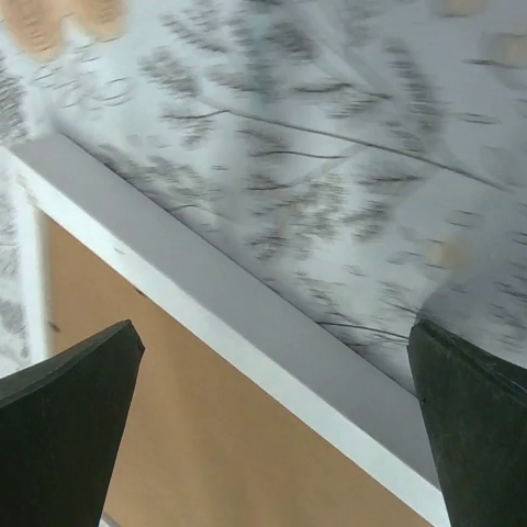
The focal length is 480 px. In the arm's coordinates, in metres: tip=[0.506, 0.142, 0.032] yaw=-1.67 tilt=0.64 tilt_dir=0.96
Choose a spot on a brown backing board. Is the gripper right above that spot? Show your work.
Brown backing board: pixel (224, 466)
Spot straight below the gripper: (314, 286)
Error right in the picture: about -0.030 m
Error up in the picture: about -0.099 m
Picture right, in the arm's axes = (cos(yaw), sin(yaw)) = (cos(-1.67), sin(-1.67)) = (-0.099, -0.995)
Picture up, in the arm's axes = (-sin(yaw), cos(yaw)) = (0.995, -0.099)
Move = error right * picture right + error up * picture up = -0.030 * (-0.099, -0.995) + (-0.099) * (0.995, -0.099) = (-0.096, 0.040) m
New position = tip + move = (0.506, 0.142) + (-0.096, 0.040) = (0.410, 0.182) m
Length of the move = sqrt((-0.096)^2 + 0.040^2) = 0.104 m
Lined up (within 0.02 m)? 0.104 >= 0.02, so no
